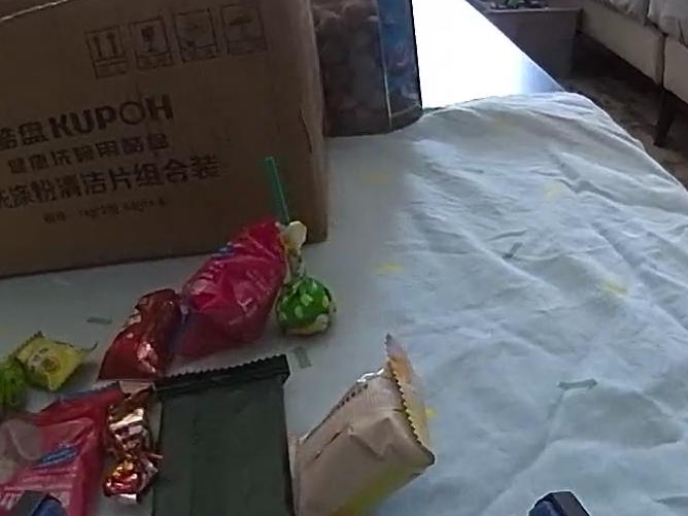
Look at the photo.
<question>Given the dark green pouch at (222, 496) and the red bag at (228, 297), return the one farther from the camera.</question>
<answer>Between the red bag at (228, 297) and the dark green pouch at (222, 496), the one that lies farther from the camera is the red bag.</answer>
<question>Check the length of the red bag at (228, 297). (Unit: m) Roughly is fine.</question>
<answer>Measured along its longest side, the red bag at (228, 297) is about 0.06 m.</answer>
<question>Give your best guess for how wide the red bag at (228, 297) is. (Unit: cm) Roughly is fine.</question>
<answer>Measured across, the red bag at (228, 297) comes to 4 cm.</answer>
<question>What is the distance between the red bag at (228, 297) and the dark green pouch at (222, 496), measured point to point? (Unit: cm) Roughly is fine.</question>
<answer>A straight line from the red bag at (228, 297) to the dark green pouch at (222, 496) would be 9 cm long.</answer>
